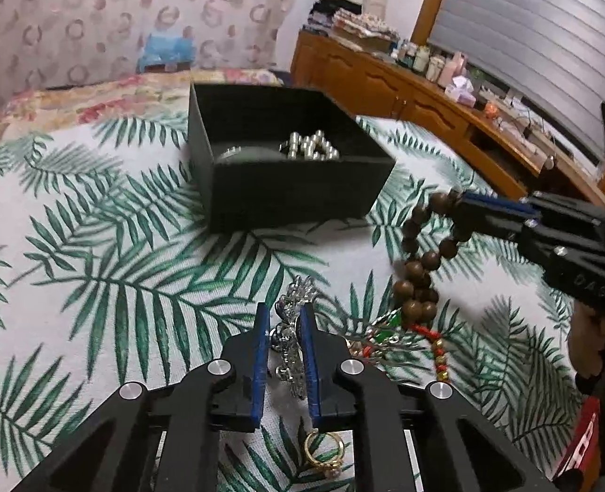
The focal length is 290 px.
**Question:** Which of these two is further from the camera: point x=314, y=333, point x=410, y=420?
A) point x=314, y=333 B) point x=410, y=420
**Answer:** A

**Question:** Point x=358, y=187 — depth?
A) 10.4 cm B) 71.3 cm C) 19.7 cm D) 37.5 cm
**Answer:** C

**Question:** What's the depth of point x=57, y=119 in this frame?
A) 229.0 cm B) 125.6 cm C) 68.9 cm D) 417.3 cm
**Answer:** C

